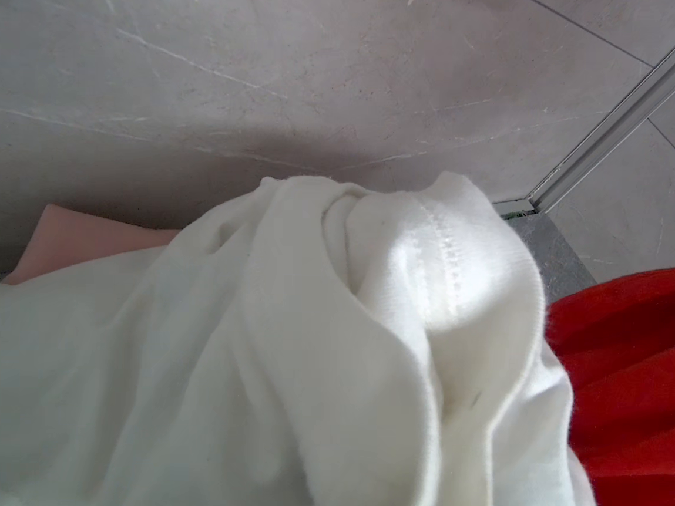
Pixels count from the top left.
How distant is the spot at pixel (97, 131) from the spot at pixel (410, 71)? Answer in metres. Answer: About 0.20 m.
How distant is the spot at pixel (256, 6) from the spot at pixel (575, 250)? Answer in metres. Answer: About 0.58 m.
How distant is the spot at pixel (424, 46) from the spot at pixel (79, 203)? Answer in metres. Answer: About 0.24 m.
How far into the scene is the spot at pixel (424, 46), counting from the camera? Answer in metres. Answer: Estimated at 0.28 m.
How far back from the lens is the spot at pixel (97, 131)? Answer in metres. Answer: 0.24 m from the camera.
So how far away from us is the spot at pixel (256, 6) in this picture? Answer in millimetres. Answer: Approximately 218 mm.
